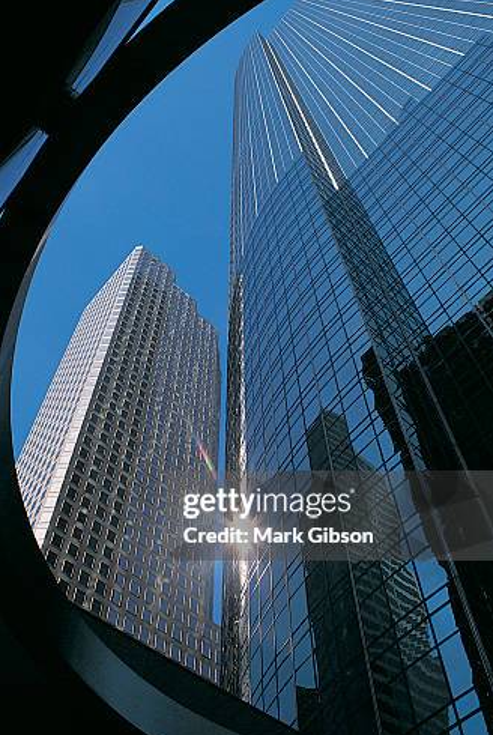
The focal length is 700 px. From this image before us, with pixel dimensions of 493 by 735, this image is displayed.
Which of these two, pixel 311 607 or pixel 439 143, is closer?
pixel 311 607

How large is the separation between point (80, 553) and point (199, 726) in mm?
66614

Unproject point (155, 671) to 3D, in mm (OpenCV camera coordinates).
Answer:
(-1234, 4115, 9512)

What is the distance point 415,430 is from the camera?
31.4 meters

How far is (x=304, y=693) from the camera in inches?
1068

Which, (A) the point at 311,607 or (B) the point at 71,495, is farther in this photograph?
(B) the point at 71,495

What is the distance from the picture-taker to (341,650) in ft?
86.0

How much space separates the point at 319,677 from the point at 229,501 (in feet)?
111

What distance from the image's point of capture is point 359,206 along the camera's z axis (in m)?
62.2

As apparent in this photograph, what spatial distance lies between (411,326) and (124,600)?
47.1m

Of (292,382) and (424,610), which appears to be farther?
(292,382)

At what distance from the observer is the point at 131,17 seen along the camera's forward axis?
27.2 ft

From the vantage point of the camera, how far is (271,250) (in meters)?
64.4

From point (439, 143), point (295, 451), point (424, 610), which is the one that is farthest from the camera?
point (439, 143)

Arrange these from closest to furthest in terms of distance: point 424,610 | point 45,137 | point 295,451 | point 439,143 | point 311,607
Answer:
1. point 45,137
2. point 424,610
3. point 311,607
4. point 295,451
5. point 439,143

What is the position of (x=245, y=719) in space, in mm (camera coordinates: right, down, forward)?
(-12, 4893, 9789)

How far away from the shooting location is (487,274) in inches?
1476

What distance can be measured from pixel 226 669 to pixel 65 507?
34358 mm

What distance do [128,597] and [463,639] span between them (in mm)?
56621

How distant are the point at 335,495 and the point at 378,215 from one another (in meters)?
31.9

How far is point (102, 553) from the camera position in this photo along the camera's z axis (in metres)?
74.3

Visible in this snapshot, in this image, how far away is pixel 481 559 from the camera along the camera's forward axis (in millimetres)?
25122

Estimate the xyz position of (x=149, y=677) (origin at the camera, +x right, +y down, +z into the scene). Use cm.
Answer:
(-131, 417, 945)
